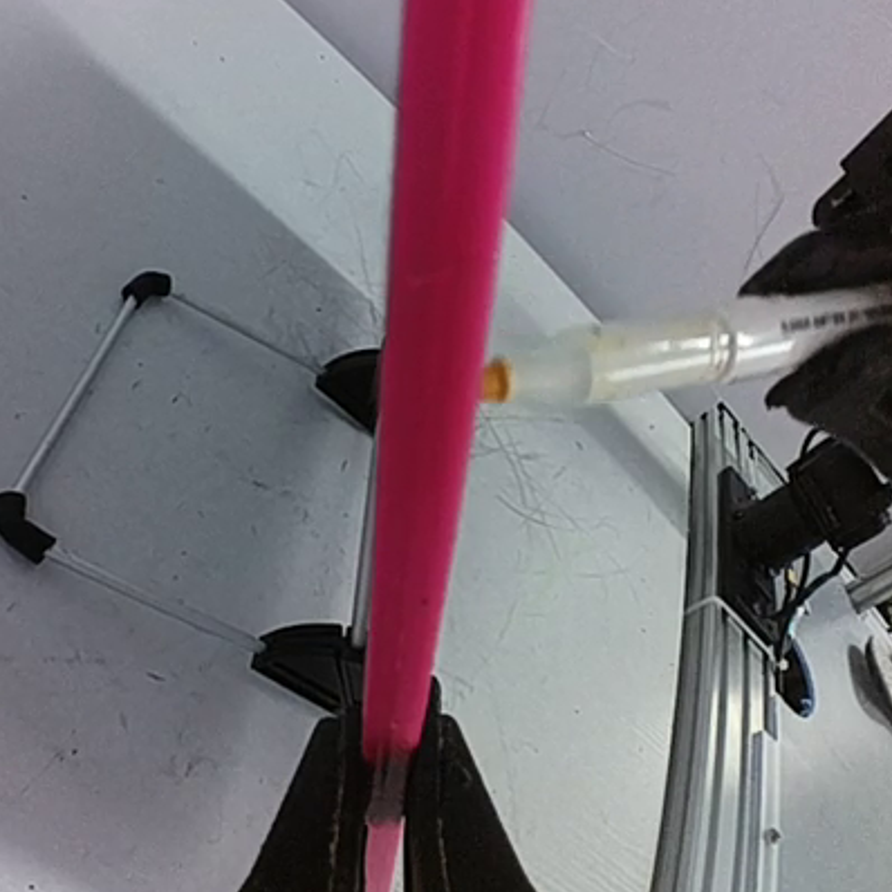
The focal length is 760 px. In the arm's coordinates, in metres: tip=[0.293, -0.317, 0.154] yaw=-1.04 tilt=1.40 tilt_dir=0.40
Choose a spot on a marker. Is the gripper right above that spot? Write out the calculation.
Marker: at (758, 335)
Going straight down, the gripper lands at: (59, 870)
Gap right in the image: about 0.002 m
Gap up in the image: about 0.025 m
Image right, in the arm's axes = (cos(yaw), sin(yaw)) = (cos(-1.04), sin(-1.04)) = (0.506, -0.862)
Image up, in the arm's axes = (-sin(yaw), cos(yaw)) = (0.862, 0.506)
Move = gap right * image right + gap up * image up = 0.002 * (0.506, -0.862) + 0.025 * (0.862, 0.506) = (0.023, 0.011) m
New position = tip + move = (0.293, -0.317) + (0.023, 0.011) = (0.316, -0.306) m
Length of the move = sqrt(0.023^2 + 0.011^2) = 0.025 m
Lined up (within 0.02 m)? 0.025 >= 0.02, so no
